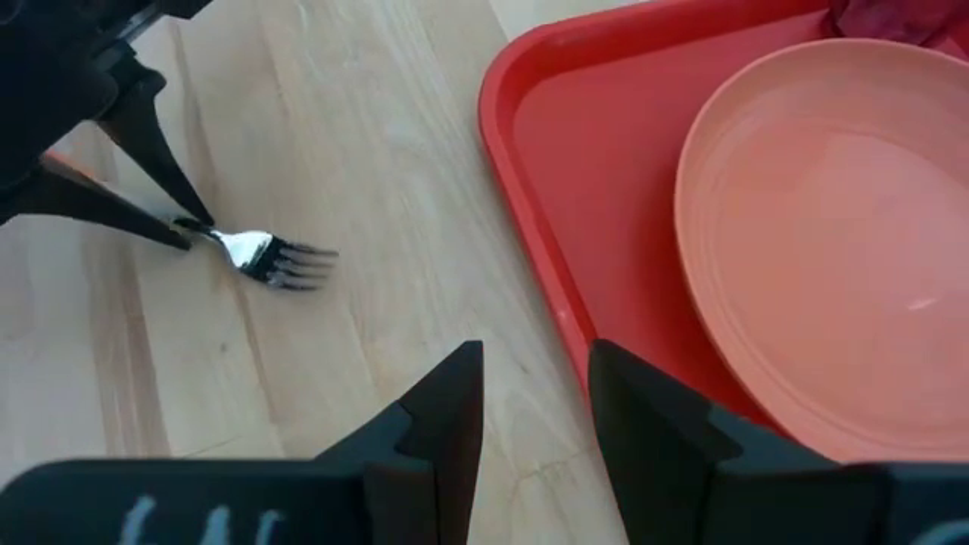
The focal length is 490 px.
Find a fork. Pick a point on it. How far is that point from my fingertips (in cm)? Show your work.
Where the fingertips would meet: at (534, 357), depth ≈ 10.9 cm
Fork: at (291, 265), depth ≈ 24.5 cm
Forward = object depth − fingertip depth = 24.5 − 10.9 = 13.6 cm
Right of the fingertips ≈ -10.9 cm
Down from the fingertips ≈ -2.3 cm
Total distance = √(forward² + right² + down²) = √(13.6² + (-10.9)² + (-2.3)²) = 17.6 cm
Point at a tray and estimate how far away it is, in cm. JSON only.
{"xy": [600, 84], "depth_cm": 29.2}
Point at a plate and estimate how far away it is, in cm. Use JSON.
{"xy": [822, 176], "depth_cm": 27.6}
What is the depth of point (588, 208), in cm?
26.6
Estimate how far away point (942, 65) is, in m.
0.27
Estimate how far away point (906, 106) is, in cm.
28.2
